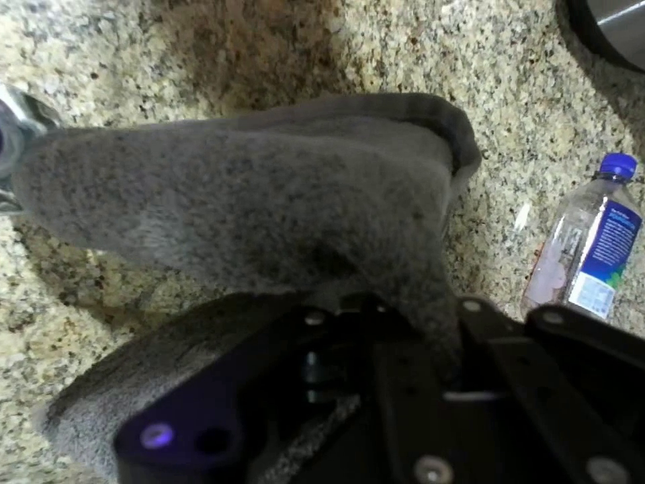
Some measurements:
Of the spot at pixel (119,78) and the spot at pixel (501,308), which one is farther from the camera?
The spot at pixel (501,308).
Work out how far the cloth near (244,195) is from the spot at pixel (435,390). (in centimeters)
7.2 centimeters.
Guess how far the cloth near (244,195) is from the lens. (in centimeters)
13.3 centimeters.
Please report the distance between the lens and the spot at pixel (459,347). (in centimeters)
12.1 centimeters.
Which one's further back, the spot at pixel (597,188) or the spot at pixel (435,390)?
The spot at pixel (597,188).
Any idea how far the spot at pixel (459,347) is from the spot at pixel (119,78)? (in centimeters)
35.6 centimeters.
